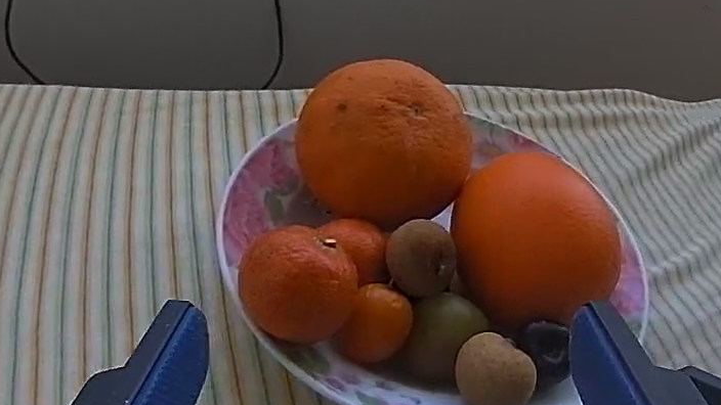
Question: If I poke the right side of the tangerine at pixel (297, 284), as seen in the image, does it move closer to the green fruit at pixel (446, 335)?
(1) no
(2) yes
Answer: (1) no

Question: Which side of the tangerine at pixel (297, 284), left or right from the camera's view, can a gripper come in from sideways with no risk of bumping the kiwi at pixel (420, 256)?
(1) left
(2) right
Answer: (1) left

